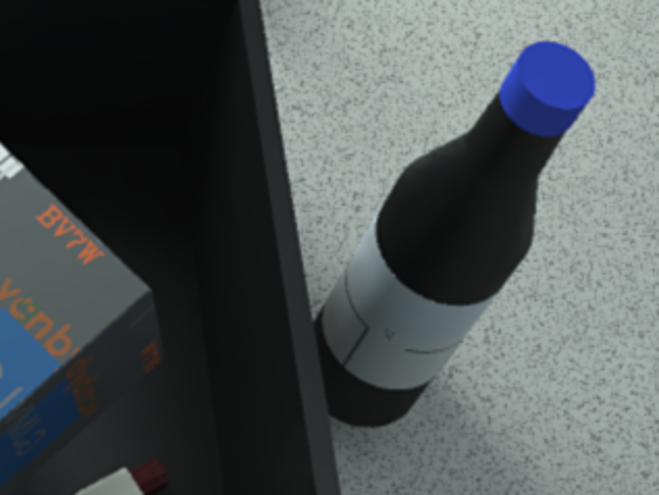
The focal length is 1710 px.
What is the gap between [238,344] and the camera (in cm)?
72.8

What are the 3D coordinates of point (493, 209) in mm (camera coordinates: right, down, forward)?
(62, -15, 654)

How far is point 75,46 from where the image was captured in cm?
75.0

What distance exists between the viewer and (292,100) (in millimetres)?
873

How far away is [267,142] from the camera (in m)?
0.70

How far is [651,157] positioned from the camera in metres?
0.93

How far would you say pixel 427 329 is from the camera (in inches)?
27.91

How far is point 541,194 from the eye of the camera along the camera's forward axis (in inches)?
35.01

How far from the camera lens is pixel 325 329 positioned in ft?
2.48

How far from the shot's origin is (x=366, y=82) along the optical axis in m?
0.89
